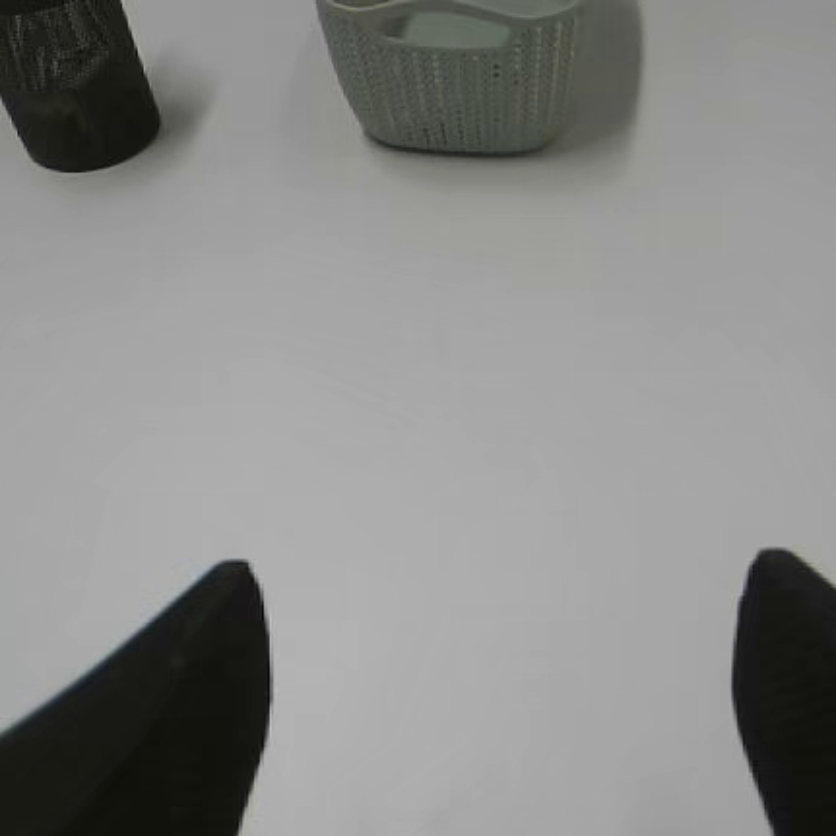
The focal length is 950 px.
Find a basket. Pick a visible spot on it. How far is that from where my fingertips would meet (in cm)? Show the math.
Where the fingertips would meet: at (506, 629), depth ~ 12.1 cm
Basket: at (441, 76), depth ~ 49.2 cm
Ahead = object depth - fingertip depth = 49.2 - 12.1 = 37.1 cm
Right of the fingertips ~ -3.7 cm
Down from the fingertips ~ -20.7 cm
Straight-line distance = sqrt(ahead**2 + right**2 + down**2) = sqrt(37.1**2 + (-3.7)**2 + (-20.7)**2) = 42.6 cm
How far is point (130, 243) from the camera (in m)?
0.495
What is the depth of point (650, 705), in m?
0.339
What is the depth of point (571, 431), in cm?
41.5
